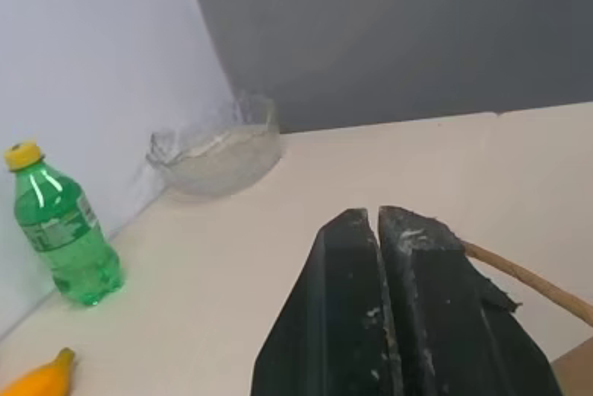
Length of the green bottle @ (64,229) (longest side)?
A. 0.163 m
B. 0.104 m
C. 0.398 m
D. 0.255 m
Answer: A.
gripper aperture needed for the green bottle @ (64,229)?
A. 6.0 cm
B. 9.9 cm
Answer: A.
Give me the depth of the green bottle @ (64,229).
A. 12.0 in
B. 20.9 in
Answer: B.
